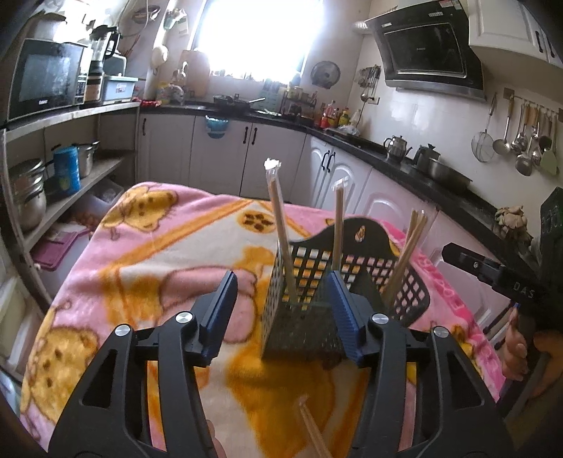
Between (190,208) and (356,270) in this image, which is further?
(190,208)

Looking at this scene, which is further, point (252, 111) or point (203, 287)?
point (252, 111)

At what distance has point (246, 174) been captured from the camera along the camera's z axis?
1.60 meters

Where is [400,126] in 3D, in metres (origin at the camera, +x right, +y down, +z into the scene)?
(0.871, -0.712, 1.292)

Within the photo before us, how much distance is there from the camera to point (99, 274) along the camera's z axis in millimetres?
230

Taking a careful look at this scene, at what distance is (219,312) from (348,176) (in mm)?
1044

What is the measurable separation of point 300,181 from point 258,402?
5.008 ft

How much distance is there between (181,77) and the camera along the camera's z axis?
49.34 inches

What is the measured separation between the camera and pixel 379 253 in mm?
240

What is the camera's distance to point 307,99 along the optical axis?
179.3 cm

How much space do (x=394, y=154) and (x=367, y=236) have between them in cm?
100.9

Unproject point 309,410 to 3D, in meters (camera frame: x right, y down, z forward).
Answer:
(0.030, 0.197, 0.166)

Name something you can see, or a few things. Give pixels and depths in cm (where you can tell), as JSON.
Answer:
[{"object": "black lattice utensil holder", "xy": [355, 261], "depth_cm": 24.2}, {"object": "pink cartoon blanket", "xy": [141, 247], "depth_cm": 31.4}, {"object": "loose chopstick", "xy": [313, 433]}]

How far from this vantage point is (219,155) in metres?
1.46

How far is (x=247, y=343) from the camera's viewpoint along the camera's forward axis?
0.756 feet

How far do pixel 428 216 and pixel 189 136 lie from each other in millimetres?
1464

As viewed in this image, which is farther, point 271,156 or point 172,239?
point 271,156

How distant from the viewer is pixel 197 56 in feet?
4.61
